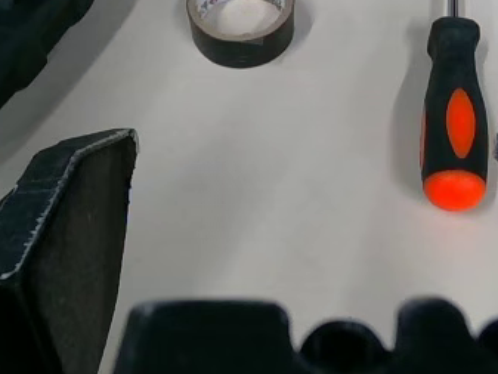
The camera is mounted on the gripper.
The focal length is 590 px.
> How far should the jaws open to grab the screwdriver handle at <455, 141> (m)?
Roughly 0.022 m
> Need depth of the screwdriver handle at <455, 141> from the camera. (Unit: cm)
Roughly 20.8 cm
